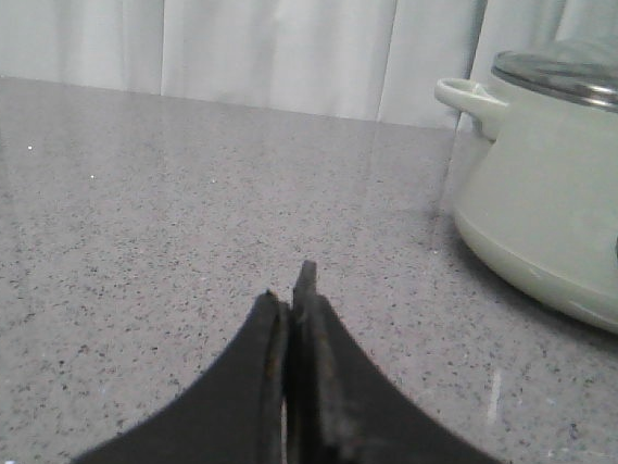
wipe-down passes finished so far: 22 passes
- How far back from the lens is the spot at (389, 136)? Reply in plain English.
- Depth: 699 mm.
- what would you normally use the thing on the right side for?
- cooking food
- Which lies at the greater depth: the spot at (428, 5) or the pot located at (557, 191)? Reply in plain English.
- My answer is the spot at (428, 5).
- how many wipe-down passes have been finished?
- 22 passes have been finished so far.
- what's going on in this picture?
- a pale pot with a lid sits on the right of a speckled grey countertop, with a dark gripper poking in from the bottom and a whitish backdrop behind.
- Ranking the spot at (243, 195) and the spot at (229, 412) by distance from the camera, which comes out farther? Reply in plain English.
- The spot at (243, 195), it's more distant.
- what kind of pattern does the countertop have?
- it's speckled all over with little light and dark flecks.
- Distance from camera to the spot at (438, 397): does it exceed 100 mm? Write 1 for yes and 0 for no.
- 1
